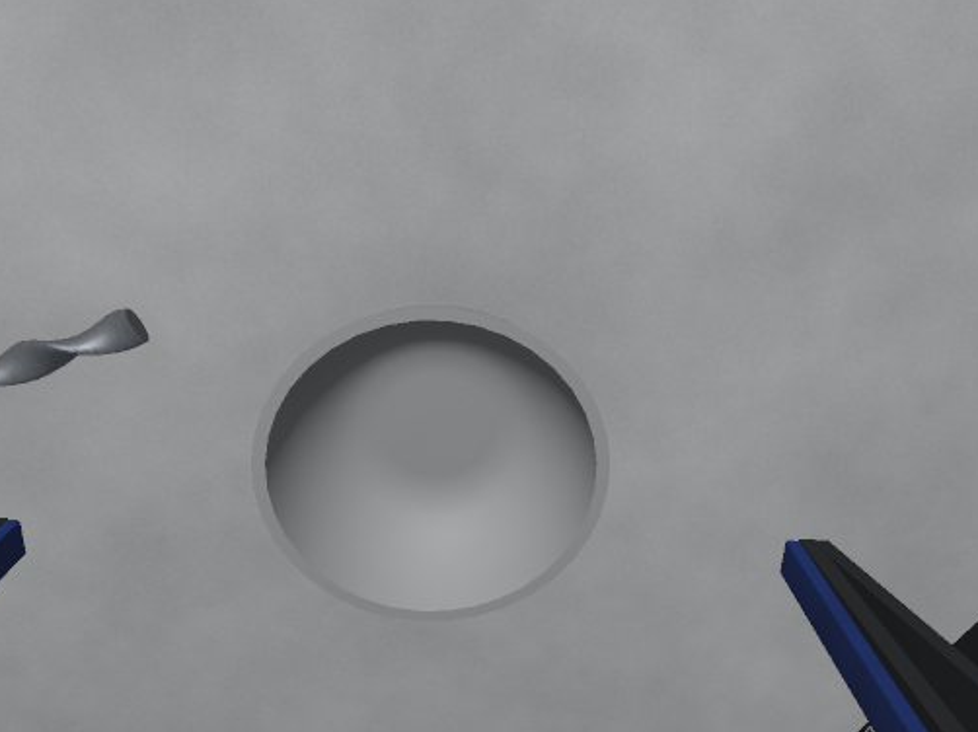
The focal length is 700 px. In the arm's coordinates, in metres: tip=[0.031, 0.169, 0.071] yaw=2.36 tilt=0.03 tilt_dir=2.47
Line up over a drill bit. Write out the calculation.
Drill bit: at (41, 357)
Where the gripper would land: (434, 320)
Offset right in the image ≈ -0.092 m
Offset up in the image ≈ -0.015 m
Image right, in the arm's axes = (cos(yaw), sin(yaw)) = (cos(2.36), sin(2.36)) = (-0.710, 0.704)
Image up, in the arm's axes = (-sin(yaw), cos(yaw)) = (-0.704, -0.710)
Move = offset right × image right + offset up × image up = -0.092 × (-0.710, 0.704) + (-0.015) × (-0.704, -0.710) = (0.076, -0.054) m
Goal = tip + move = (0.031, 0.169) + (0.076, -0.054) = (0.107, 0.115) m
Length of the move = √(0.076² + (-0.054)²) = 0.093 m
Lined up before moving (within 0.02 m)? 0.093 ≥ 0.02, so no
